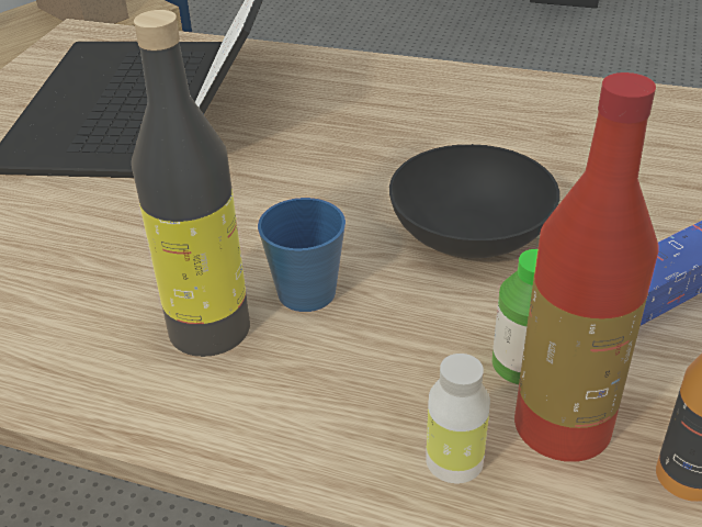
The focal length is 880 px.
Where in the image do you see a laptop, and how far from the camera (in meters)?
[105, 105], 1.109 meters

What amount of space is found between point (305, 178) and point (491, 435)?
405 millimetres

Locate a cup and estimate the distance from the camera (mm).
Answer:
(303,268), 775 mm

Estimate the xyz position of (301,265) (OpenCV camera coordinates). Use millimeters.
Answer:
(-44, 1, 772)

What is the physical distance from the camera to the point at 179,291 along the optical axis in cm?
73.1

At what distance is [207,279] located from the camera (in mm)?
724

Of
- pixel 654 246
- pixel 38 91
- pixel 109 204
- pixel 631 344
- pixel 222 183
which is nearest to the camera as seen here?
pixel 654 246

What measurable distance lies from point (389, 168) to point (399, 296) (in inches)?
8.64

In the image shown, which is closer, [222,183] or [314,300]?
[222,183]

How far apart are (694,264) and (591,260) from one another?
278mm

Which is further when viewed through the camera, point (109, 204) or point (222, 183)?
point (109, 204)

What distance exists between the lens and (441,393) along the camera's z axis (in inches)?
24.67

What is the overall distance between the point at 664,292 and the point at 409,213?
0.257 metres

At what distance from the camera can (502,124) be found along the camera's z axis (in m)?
1.069

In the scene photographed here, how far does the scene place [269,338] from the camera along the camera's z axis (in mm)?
794

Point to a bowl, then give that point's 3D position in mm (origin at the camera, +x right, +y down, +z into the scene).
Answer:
(473, 199), at (130, -68, 940)

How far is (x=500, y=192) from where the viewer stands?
0.934m

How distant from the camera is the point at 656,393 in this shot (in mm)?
734

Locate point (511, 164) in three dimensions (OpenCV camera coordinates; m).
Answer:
(0.168, -0.104, 0.929)

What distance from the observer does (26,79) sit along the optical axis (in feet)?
3.940
